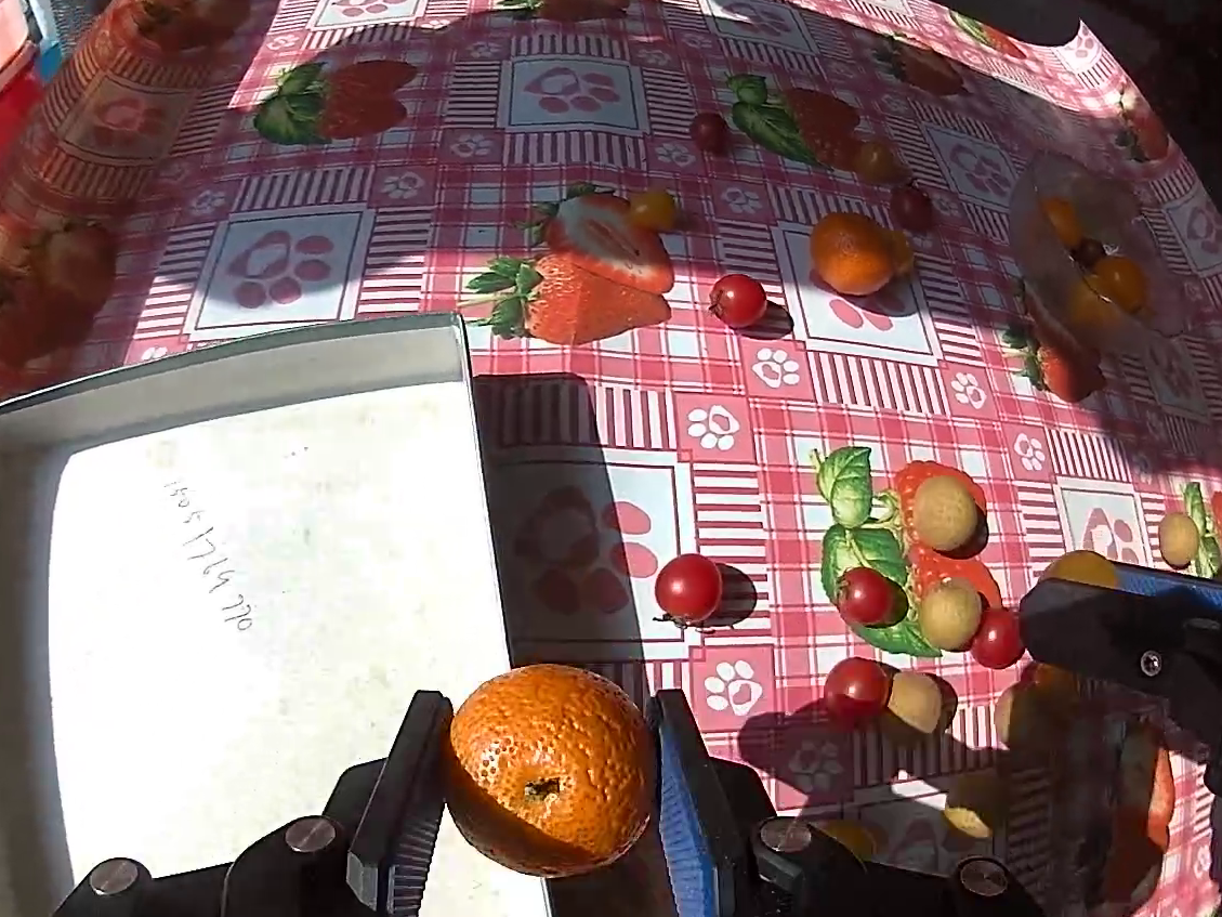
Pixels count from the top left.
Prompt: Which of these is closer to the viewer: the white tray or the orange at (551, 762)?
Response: The orange.

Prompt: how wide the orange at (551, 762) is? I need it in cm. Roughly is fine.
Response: Roughly 3 centimetres.

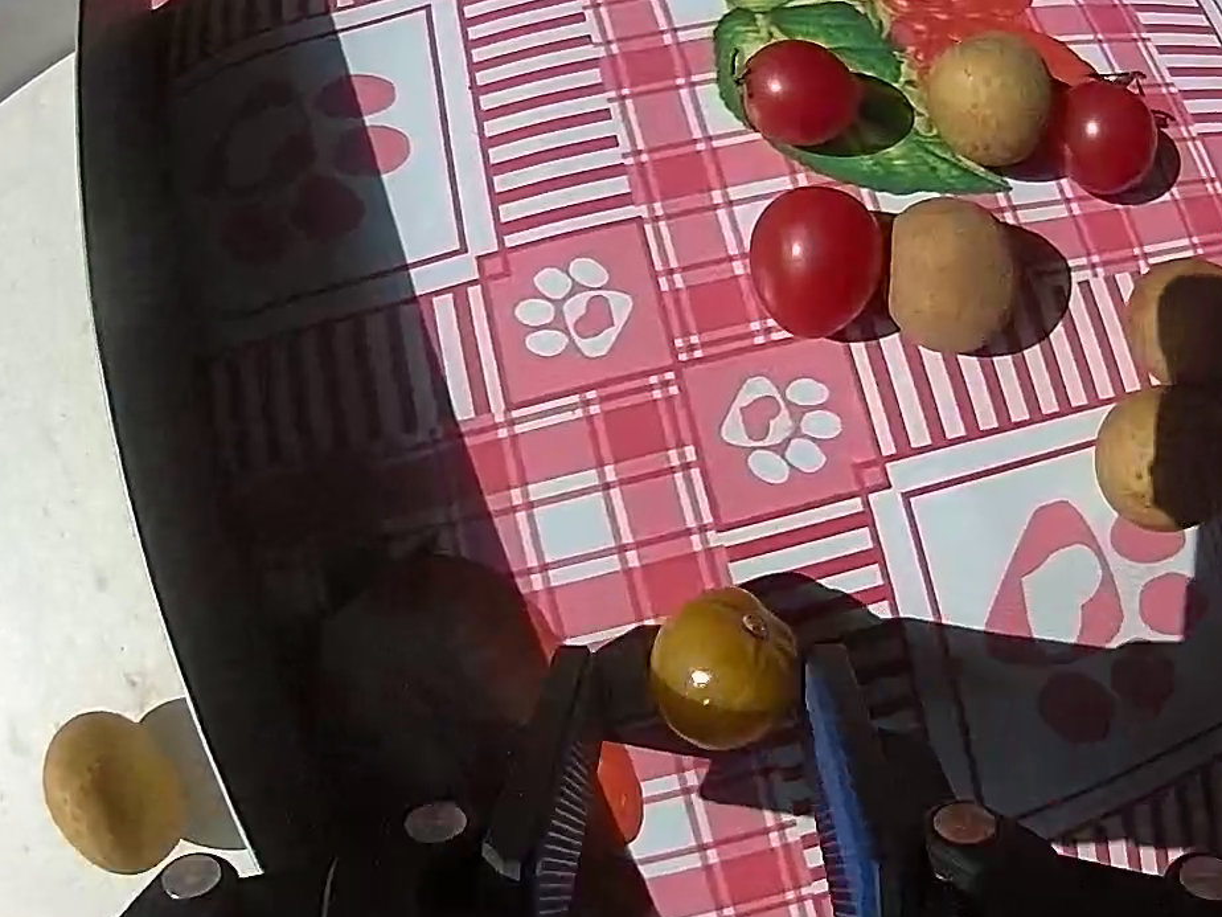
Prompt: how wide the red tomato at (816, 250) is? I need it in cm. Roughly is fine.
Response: Roughly 2 centimetres.

